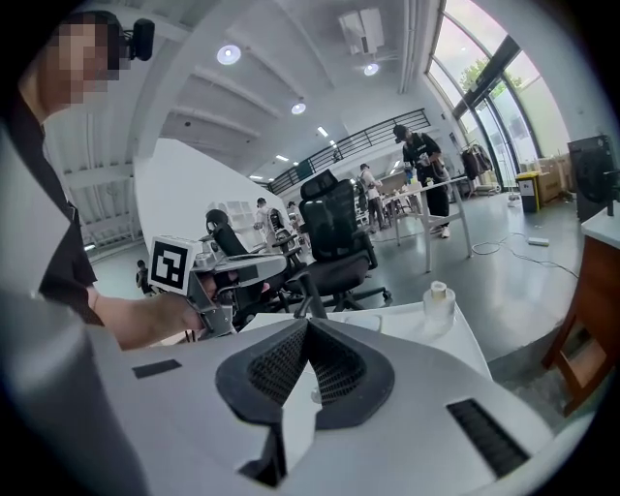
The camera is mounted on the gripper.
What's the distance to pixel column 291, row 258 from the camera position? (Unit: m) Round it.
1.16 meters
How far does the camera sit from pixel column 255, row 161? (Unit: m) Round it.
7.05 meters
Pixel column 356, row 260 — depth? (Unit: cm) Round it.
88 centimeters
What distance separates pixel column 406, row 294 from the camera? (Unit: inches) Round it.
40 inches
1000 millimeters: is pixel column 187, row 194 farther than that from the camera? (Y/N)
Y
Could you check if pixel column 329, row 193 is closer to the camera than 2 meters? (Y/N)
Y
